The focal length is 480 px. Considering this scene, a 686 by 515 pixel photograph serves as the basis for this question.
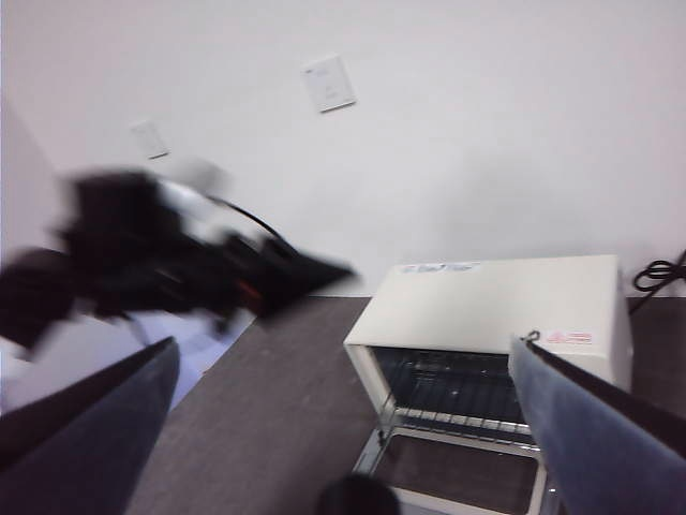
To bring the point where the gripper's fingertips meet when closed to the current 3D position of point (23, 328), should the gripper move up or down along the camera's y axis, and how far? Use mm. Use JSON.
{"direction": "down", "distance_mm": 26}

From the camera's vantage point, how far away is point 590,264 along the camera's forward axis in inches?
26.67

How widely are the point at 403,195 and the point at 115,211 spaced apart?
2.347 feet

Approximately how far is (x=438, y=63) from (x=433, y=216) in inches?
11.58

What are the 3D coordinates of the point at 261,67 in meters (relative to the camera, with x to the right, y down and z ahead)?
(-0.180, -0.375, 0.961)

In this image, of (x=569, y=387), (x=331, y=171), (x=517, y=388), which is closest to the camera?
(x=569, y=387)

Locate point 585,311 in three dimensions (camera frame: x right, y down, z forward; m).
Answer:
(0.290, 0.069, 0.603)

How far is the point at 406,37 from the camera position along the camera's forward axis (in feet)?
2.644

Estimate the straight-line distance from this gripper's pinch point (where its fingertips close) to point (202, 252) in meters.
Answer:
0.243

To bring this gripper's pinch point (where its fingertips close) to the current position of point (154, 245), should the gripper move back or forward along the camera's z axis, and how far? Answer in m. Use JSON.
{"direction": "forward", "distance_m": 0.202}

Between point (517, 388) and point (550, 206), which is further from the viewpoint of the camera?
point (550, 206)

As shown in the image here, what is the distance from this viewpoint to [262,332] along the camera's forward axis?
1.220m

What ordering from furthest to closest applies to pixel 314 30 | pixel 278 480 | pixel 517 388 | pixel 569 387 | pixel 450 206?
pixel 450 206
pixel 314 30
pixel 278 480
pixel 517 388
pixel 569 387

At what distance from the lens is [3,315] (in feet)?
1.118

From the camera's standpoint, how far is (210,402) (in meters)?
1.043

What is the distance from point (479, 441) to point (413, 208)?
0.460 meters

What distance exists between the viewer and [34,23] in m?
1.151

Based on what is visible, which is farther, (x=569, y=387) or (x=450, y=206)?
(x=450, y=206)

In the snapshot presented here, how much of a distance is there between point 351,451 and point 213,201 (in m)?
0.558

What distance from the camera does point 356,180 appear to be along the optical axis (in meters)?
1.014

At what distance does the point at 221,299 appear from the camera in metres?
0.352

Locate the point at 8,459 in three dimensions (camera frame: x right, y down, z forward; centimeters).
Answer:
(-5.0, 3.0, 7.0)

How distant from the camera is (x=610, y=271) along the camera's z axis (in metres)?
0.650

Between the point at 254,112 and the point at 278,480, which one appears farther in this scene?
the point at 254,112

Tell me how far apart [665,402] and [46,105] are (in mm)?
1541

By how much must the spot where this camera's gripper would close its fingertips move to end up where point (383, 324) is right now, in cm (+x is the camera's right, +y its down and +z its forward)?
(4.7, 7.8, 59.4)

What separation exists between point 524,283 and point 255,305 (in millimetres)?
459
